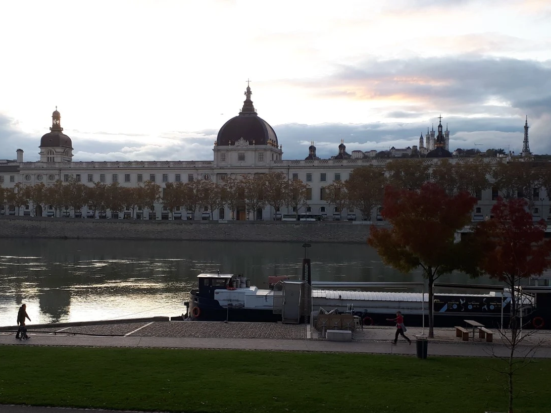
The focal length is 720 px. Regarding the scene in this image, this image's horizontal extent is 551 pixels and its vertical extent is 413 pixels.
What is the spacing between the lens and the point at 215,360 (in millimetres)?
17250

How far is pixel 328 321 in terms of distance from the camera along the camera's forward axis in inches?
874

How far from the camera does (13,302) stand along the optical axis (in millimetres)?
36854

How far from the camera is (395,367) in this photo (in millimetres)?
16732

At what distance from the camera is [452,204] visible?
78.7ft

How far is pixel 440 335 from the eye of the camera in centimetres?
2316

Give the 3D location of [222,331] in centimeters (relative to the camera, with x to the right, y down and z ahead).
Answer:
(-172, 407, 2334)

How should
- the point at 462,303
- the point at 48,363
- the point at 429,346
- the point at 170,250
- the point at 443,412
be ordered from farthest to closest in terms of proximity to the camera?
the point at 170,250 → the point at 462,303 → the point at 429,346 → the point at 48,363 → the point at 443,412

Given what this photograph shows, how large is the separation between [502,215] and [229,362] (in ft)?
41.6

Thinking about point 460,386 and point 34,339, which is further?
point 34,339

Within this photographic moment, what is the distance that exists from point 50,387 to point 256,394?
410cm

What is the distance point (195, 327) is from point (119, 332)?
8.66 feet

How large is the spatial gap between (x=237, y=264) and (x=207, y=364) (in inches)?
1684

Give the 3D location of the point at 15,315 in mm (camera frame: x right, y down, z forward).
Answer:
(-11787, 4935, 32396)

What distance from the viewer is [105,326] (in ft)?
80.9

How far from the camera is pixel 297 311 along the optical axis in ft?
84.9

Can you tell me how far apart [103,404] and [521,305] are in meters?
15.9

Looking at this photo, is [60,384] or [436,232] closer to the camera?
[60,384]

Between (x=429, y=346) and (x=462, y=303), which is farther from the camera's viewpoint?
(x=462, y=303)

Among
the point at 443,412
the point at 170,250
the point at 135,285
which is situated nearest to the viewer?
the point at 443,412

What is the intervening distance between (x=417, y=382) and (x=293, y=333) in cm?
818

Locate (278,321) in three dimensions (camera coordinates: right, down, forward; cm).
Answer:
(11, 436, 2728)

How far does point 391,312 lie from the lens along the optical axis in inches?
1146
